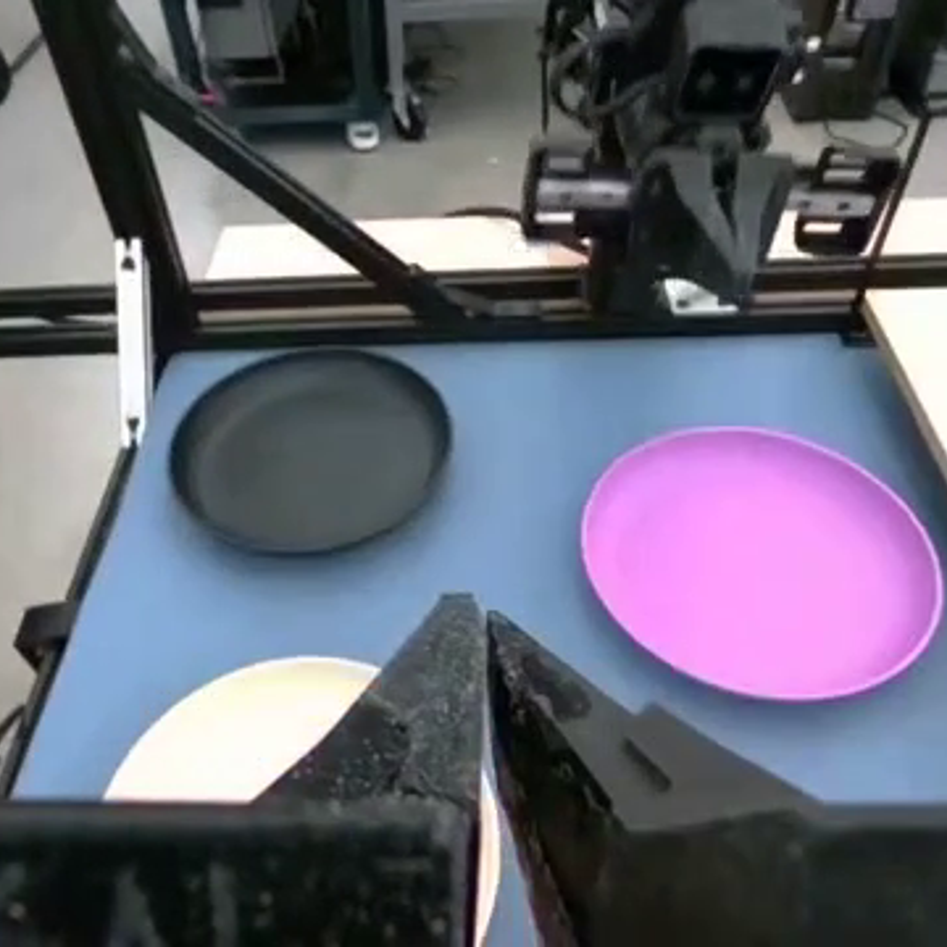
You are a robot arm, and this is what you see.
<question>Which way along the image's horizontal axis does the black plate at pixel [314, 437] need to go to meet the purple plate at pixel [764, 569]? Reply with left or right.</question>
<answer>Right</answer>
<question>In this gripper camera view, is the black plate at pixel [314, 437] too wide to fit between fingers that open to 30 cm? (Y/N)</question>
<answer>N</answer>
